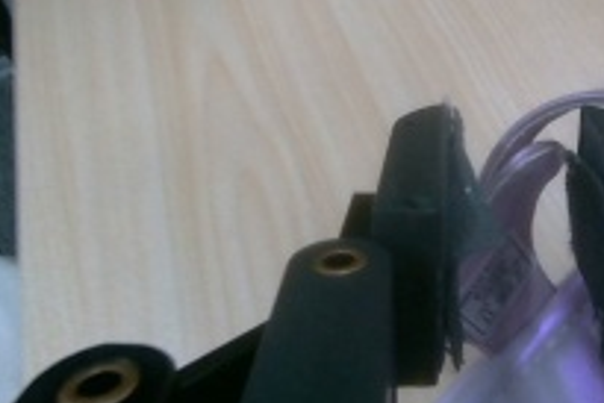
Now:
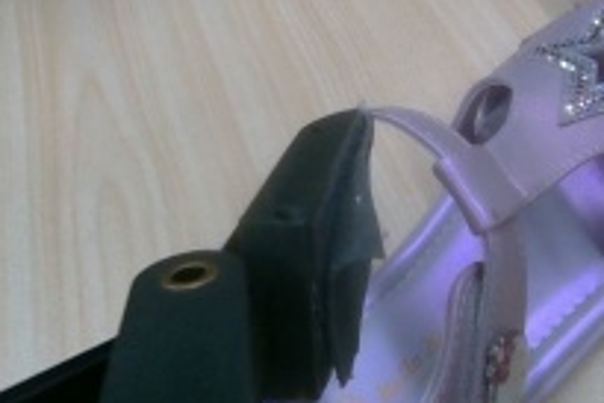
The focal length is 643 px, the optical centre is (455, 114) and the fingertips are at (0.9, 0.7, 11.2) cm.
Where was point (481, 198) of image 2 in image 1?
out of view
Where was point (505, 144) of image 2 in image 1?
out of view
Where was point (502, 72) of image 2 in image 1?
out of view
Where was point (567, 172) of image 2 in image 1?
out of view
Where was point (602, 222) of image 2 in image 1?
out of view
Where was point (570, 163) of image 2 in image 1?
out of view
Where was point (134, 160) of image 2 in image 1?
[269, 146]
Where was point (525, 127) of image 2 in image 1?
out of view
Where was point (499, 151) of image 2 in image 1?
out of view
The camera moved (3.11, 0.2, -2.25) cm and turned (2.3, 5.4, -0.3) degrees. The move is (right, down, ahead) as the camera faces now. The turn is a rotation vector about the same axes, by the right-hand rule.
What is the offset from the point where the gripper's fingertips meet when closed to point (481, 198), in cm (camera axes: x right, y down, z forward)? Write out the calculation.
In image 1: out of view, so can't triangulate
Depth by eye ≈ 12.0 cm
Right of the camera = (x - centre x) × depth / focal length = (481 - 455) × 12.0 / 643 = 0.5 cm
Down from the camera = (y - centre y) × depth / focal length = (198 - 114) × 12.0 / 643 = 1.6 cm
From the fingertips = (right, down, depth) - fingertips = (0.5, 1.6, 12.0) - (0.9, 0.7, 11.2) = (-0.4, 0.9, 0.8) cm
Between the fingers? maybe
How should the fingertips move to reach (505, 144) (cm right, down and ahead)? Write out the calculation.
In image 1: out of view, so can't triangulate
Depth by eye ≈ 14.3 cm
Right of the camera = (x - centre x) × depth / focal length = (505 - 455) × 14.3 / 643 = 1.1 cm
Down from the camera = (y - centre y) × depth / focal length = (144 - 114) × 14.3 / 643 = 0.7 cm
From the fingertips = (right, down, depth) - fingertips = (1.1, 0.7, 14.3) - (0.9, 0.7, 11.2) = (0.2, 0.0, 3.1) cm
Between the fingers? no
